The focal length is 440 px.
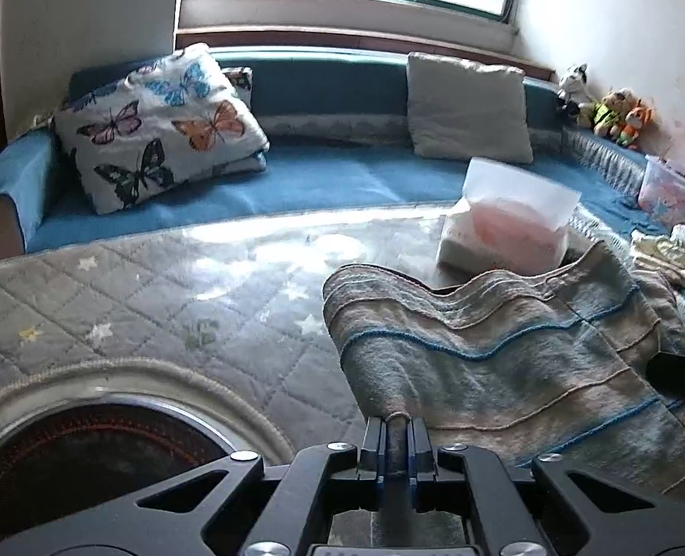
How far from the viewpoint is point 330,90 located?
5.546ft

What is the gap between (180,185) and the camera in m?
1.321

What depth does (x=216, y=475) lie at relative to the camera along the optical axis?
0.088m

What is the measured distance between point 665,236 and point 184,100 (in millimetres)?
1735

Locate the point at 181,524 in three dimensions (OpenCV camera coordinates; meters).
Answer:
(-0.029, 0.041, 0.063)

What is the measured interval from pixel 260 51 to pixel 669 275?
1.745 metres

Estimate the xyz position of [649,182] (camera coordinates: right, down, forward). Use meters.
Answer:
(1.279, -0.445, 1.506)

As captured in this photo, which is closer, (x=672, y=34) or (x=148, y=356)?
(x=148, y=356)

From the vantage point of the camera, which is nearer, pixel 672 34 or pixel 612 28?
pixel 672 34

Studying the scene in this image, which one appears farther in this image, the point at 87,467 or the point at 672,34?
the point at 672,34

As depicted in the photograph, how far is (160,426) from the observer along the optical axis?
0.265 metres

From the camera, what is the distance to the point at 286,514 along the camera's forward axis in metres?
0.072

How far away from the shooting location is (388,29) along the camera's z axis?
2.269 metres

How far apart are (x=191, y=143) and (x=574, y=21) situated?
2208 mm

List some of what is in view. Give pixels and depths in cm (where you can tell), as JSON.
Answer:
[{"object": "striped garment", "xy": [511, 361]}, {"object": "quilted bench", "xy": [157, 302], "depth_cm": 36.4}, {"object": "tissue box", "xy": [506, 237], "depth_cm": 41.2}, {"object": "round dark inset", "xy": [80, 474], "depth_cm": 22.6}]

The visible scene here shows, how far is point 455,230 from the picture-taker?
0.430 metres

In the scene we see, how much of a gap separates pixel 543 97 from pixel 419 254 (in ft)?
6.428

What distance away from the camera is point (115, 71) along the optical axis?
141.1cm
